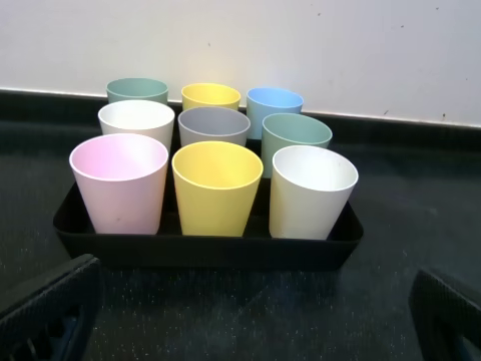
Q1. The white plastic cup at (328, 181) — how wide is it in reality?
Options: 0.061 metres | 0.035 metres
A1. 0.061 metres

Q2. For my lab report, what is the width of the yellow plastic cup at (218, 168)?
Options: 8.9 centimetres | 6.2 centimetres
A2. 6.2 centimetres

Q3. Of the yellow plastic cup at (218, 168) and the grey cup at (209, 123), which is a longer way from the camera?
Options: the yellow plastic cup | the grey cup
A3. the grey cup

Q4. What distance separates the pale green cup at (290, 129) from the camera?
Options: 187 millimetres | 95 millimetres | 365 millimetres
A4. 365 millimetres

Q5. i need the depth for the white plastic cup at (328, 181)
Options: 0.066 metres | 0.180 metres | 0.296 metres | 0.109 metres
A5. 0.296 metres

